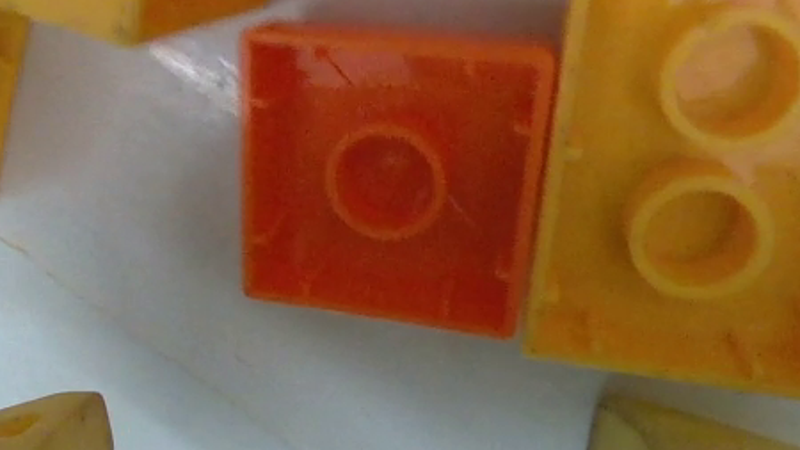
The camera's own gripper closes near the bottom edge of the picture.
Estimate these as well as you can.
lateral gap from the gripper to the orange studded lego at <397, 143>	Right by 0.4 cm
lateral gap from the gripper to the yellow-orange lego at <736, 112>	Right by 3.6 cm
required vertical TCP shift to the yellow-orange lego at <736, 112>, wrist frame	Up by 4.8 cm
